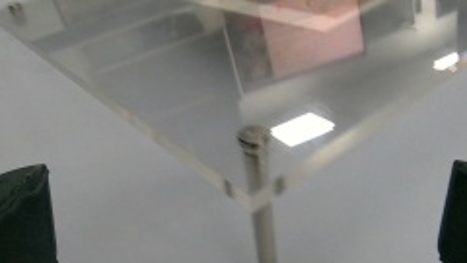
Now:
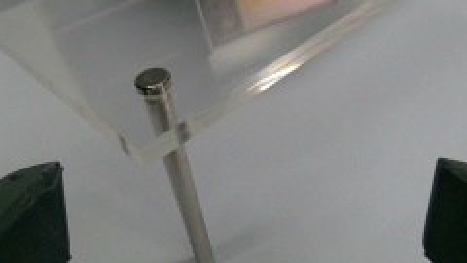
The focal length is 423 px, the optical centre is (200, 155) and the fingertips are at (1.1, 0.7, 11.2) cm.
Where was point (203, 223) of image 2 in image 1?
out of view
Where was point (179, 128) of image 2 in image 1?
[277, 180]
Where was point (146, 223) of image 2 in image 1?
[216, 262]
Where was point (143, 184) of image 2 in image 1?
[212, 224]
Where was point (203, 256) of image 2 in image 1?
out of view
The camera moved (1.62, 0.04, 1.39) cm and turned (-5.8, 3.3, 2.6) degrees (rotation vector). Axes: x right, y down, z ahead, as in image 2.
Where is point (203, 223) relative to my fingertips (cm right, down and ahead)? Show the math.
In image 1: out of view, so can't triangulate
Depth by eye ≈ 11.8 cm
Right of the camera = (x - centre x) * depth / focal length = (203 - 200) * 11.8 / 423 = 0.1 cm
Down from the camera = (y - centre y) * depth / focal length = (223 - 155) * 11.8 / 423 = 1.9 cm
From the fingertips = (right, down, depth) - fingertips = (0.1, 1.9, 11.8) - (1.1, 0.7, 11.2) = (-1.0, 1.2, 0.6) cm
Between the fingers? maybe
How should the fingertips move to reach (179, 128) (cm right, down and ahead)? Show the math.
In image 1: (277, 180)
Lens distortion: small
Corrected for the turn = (277, 180) rotated by (5.8, -3.3, -2.6) degrees = (252, 134)
Parallax in x = 252 - 179 = 73 px
Pixels from centre = 252 - 200 = 52 px
Depth = (focal length * move right - pixels from centre * move ahead) / parallax = (423 * 1.62 - 52 * 1.39) / 73 = (685.26 - 72.28) / 73 = 612.98 / 73 = 8.4 cm
Right of the camera = (x - centre x) * depth / focal length = (179 - 200) * 8.4 / 423 = -0.4 cm
Down from the camera = (y - centre y) * depth / focal length = (128 - 155) * 8.4 / 423 = -0.5 cm
From the fingertips = (right, down, depth) - fingertips = (-0.4, -0.5, 8.4) - (1.1, 0.7, 11.2) = (-1.5, -1.2, -2.8) cm
Between the fingers? no
